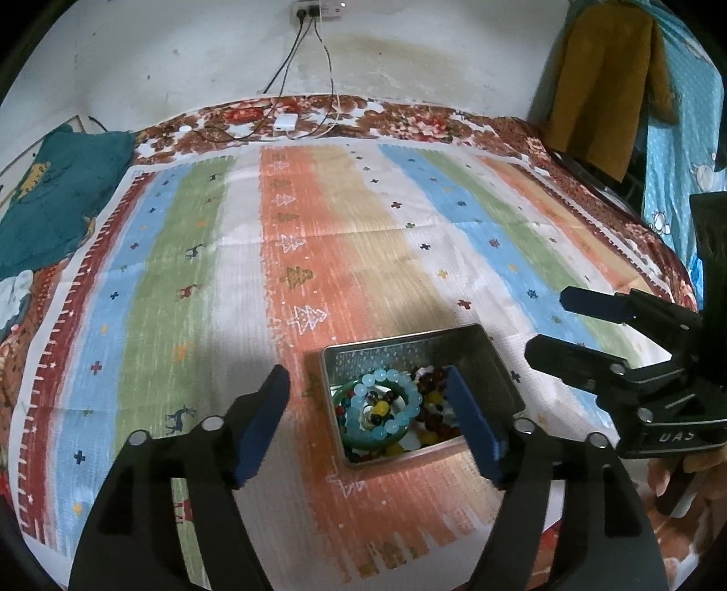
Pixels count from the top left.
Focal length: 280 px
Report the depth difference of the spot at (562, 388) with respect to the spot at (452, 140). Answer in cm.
-58.5
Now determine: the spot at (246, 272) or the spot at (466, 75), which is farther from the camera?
spot at (466, 75)
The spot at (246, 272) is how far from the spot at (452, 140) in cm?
86.9
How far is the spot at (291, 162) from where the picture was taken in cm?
56.1
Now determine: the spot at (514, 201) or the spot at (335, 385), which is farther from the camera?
spot at (514, 201)
